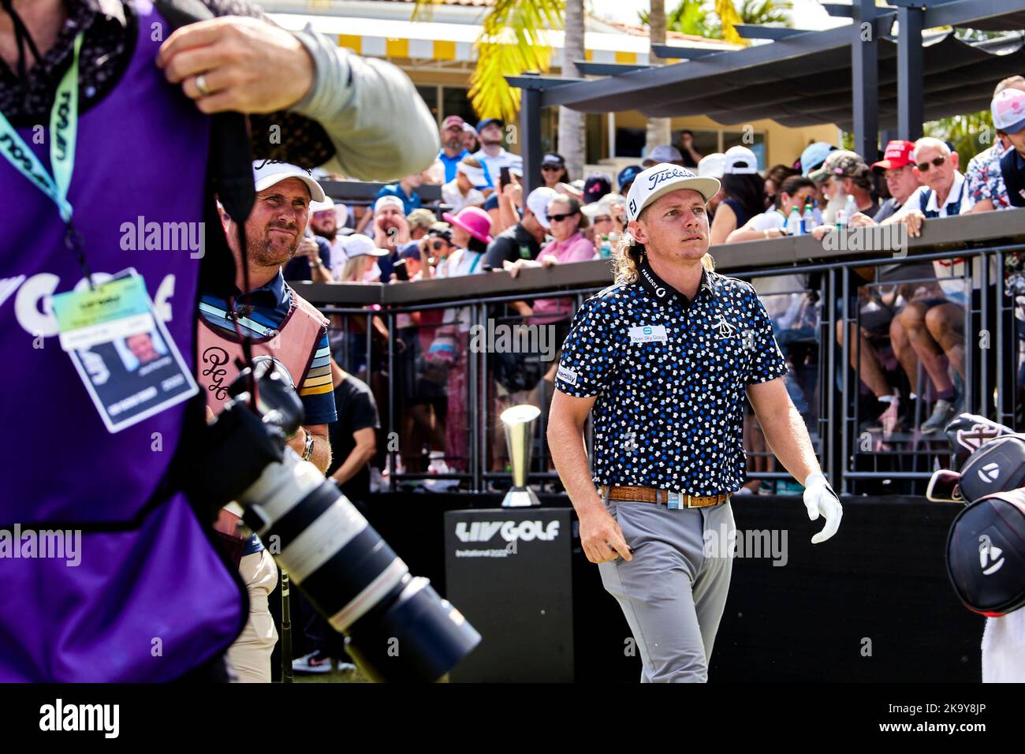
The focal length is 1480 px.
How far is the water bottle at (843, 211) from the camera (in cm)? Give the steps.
Endpoints: (847, 195), (838, 229)
True size ≈ 20.4 cm
Size in pixels = √((847 - 838)² + (229 - 195)²) = 35 px
Distance from the camera = focal length · true size / size in pixels = 1480 · 20.4 / 35 = 862.6 cm
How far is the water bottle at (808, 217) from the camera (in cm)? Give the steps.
Endpoints: (809, 202), (809, 232)
True size ≈ 19.4 cm
Size in pixels = 232 - 202 = 30 px
Distance from the camera = focal length · true size / size in pixels = 1480 · 19.4 / 30 = 957.1 cm
